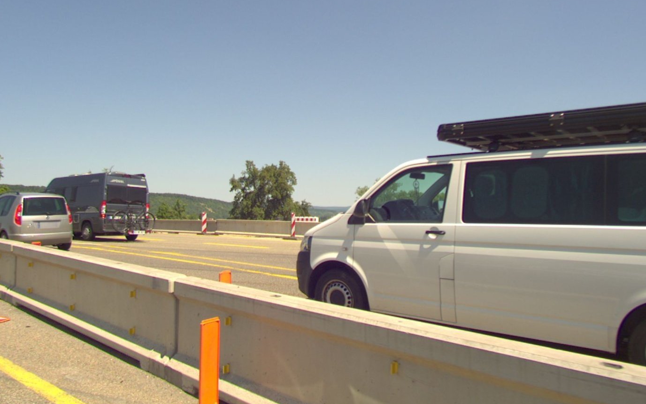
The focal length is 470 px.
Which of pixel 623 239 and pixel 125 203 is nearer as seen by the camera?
pixel 623 239

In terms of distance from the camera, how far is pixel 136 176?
1665 cm

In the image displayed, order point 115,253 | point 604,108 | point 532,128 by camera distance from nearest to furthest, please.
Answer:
point 604,108
point 532,128
point 115,253

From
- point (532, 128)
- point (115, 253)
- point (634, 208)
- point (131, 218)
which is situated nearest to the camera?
point (634, 208)

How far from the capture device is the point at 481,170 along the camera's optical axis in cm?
455

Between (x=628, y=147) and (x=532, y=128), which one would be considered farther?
(x=532, y=128)

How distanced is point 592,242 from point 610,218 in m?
0.22

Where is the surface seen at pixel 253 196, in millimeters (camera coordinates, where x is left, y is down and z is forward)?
(10565, -777, 69626)

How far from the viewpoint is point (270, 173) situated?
70039 mm

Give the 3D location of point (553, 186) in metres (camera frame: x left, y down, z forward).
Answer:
(-1.94, -0.13, 4.19)

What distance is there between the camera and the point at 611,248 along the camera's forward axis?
12.7ft

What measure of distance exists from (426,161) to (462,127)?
1.57ft

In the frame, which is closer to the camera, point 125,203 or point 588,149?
point 588,149

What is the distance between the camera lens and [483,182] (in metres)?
4.50

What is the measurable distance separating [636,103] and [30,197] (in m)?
12.3

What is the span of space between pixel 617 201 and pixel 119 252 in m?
12.0

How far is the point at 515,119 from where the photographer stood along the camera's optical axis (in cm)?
441

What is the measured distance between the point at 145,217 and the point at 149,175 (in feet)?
5.21

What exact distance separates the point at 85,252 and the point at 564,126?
1227 cm

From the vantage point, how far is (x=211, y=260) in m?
11.2

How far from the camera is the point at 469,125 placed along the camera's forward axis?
448 centimetres

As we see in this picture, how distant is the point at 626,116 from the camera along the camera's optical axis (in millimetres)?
3997

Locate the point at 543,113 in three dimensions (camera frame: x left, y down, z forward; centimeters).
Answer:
(-194, -76, 434)
